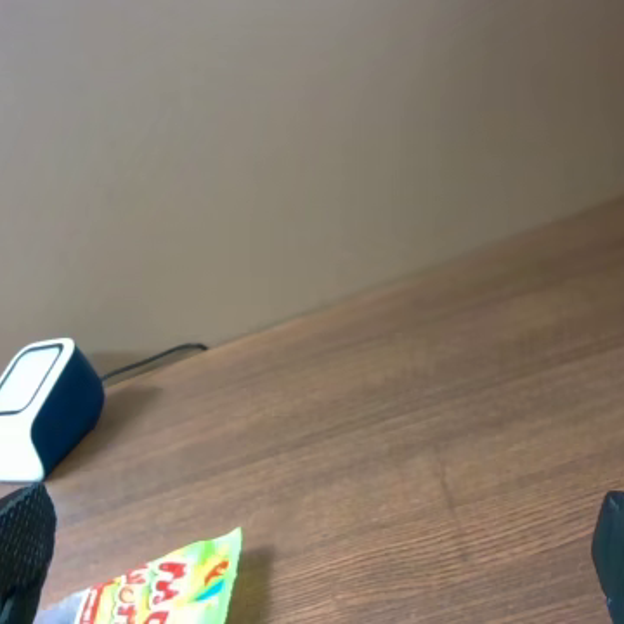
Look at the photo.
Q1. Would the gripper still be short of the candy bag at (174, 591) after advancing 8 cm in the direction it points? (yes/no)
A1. yes

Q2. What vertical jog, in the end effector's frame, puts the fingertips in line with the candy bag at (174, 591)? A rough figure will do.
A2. down 20 cm

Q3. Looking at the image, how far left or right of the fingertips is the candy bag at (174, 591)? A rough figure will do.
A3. left 8 cm

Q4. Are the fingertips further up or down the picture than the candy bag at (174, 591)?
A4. up

